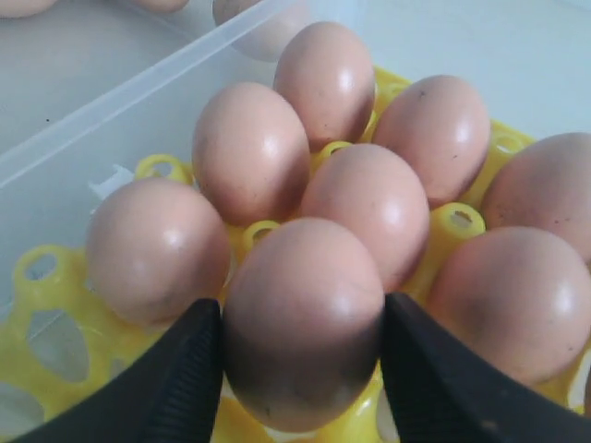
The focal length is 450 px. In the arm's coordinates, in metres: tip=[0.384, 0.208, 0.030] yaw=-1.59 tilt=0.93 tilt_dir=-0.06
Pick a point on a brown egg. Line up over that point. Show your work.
Brown egg: at (303, 292)
Where the gripper would land: (299, 331)
Error right in the picture ≈ -0.003 m
Error up in the picture ≈ -0.002 m
Picture right, in the arm's axes = (cos(yaw), sin(yaw)) = (cos(-1.59), sin(-1.59)) = (-0.019, -1.000)
Picture up, in the arm's axes = (-sin(yaw), cos(yaw)) = (1.000, -0.019)
Move = error right × picture right + error up × picture up = -0.003 × (-0.019, -1.000) + (-0.002) × (1.000, -0.019) = (-0.002, 0.003) m
Goal = tip + move = (0.384, 0.208) + (-0.002, 0.003) = (0.382, 0.211) m
Distance to move = √((-0.002)² + 0.003²) = 0.004 m
Lined up before the move (within 0.02 m)? 0.004 < 0.02, so yes
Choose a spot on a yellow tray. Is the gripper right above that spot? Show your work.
Yellow tray: at (441, 245)
Where the gripper would land: (299, 331)
Error right in the picture ≈ 0.046 m
Error up in the picture ≈ 0.032 m
Picture right, in the arm's axes = (cos(yaw), sin(yaw)) = (cos(-1.59), sin(-1.59)) = (-0.019, -1.000)
Picture up, in the arm's axes = (-sin(yaw), cos(yaw)) = (1.000, -0.019)
Move = error right × picture right + error up × picture up = 0.046 × (-0.019, -1.000) + 0.032 × (1.000, -0.019) = (0.031, -0.047) m
Goal = tip + move = (0.384, 0.208) + (0.031, -0.047) = (0.415, 0.161) m
Distance to move = √(0.031² + (-0.047)²) = 0.056 m
Lined up (within 0.02 m)? 0.056 ≥ 0.02, so no
